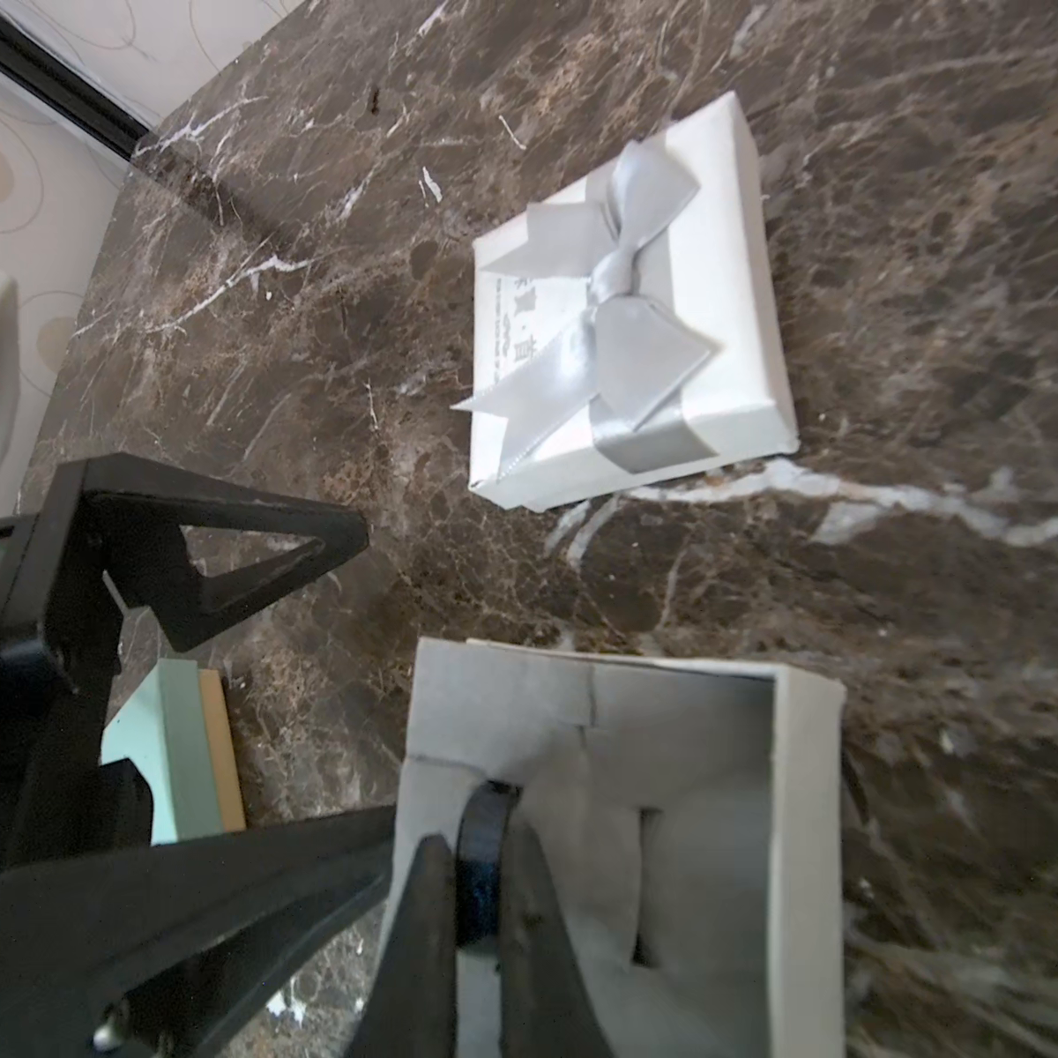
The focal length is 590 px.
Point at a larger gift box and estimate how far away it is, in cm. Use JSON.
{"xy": [724, 420], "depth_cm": 11.8}
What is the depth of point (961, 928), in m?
0.103
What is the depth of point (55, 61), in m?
0.563
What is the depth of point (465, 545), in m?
0.195
